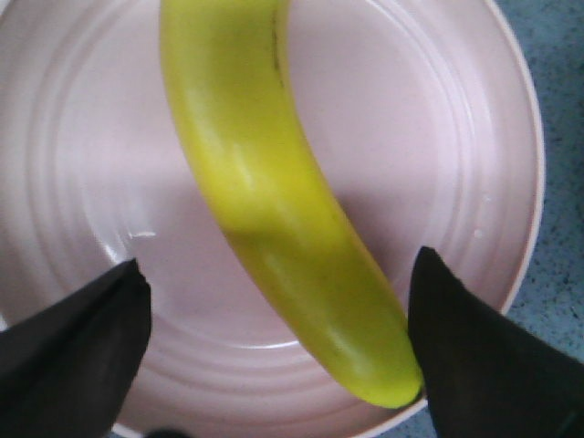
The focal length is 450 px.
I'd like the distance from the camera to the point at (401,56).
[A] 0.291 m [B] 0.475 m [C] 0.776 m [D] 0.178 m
[D]

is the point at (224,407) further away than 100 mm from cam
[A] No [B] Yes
[B]

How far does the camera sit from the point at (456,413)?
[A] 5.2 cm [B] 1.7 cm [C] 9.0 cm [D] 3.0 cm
[C]

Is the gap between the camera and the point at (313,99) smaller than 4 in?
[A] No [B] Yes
[A]

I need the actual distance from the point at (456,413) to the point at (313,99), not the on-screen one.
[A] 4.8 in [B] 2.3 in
[A]

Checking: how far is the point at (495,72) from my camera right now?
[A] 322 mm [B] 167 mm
[B]

